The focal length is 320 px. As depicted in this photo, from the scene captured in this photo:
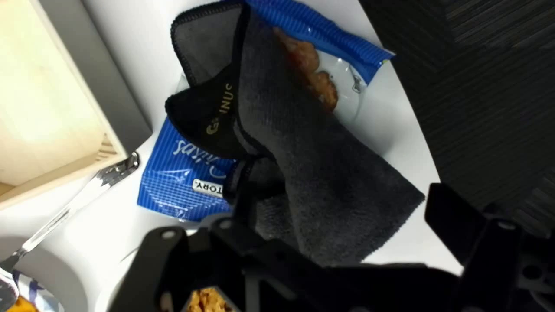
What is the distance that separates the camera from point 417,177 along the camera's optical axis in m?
0.29

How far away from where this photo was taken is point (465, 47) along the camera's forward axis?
1037mm

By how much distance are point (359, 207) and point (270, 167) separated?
0.211 feet

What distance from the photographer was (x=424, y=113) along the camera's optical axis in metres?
1.09

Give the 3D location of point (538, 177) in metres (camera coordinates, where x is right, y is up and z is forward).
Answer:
(0.982, -0.076, 1.207)

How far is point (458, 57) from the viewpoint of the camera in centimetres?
104.6

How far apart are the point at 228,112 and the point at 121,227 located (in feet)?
0.45

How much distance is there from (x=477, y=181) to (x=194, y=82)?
124.7 centimetres

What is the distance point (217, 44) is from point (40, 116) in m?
0.14

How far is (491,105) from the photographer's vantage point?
1.10 metres

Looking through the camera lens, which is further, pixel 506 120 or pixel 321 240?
pixel 506 120

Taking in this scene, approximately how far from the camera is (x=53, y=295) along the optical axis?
0.837ft

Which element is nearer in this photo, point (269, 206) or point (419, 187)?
point (269, 206)

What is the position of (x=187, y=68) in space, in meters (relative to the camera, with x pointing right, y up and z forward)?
(-0.067, 0.065, 0.232)

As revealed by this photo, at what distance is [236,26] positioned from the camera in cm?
21.7

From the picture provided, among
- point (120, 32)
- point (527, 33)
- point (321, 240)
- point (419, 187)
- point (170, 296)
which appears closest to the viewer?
point (170, 296)

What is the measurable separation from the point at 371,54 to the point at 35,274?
0.32 meters

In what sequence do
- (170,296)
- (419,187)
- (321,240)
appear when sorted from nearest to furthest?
(170,296), (321,240), (419,187)

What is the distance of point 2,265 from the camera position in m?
0.23

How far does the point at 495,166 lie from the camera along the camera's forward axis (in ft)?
3.84

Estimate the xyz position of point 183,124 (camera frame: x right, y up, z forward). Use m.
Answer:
(-0.067, 0.023, 0.223)

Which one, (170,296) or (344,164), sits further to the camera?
(344,164)

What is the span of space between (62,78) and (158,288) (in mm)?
212
